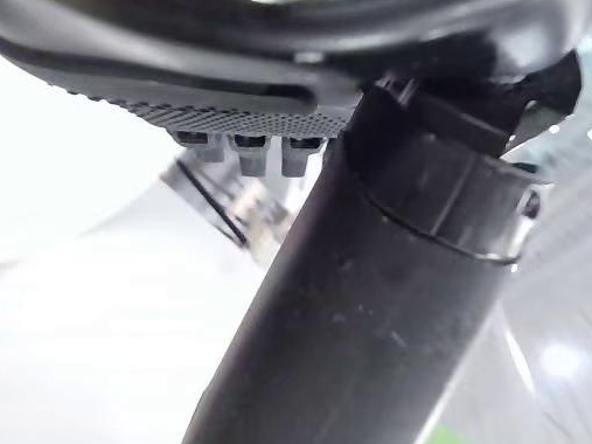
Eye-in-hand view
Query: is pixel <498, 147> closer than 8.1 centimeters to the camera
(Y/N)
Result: Y.
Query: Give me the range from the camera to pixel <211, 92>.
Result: Looks like 6.0 centimeters.
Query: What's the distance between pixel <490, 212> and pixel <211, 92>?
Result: Around 4.8 centimeters.
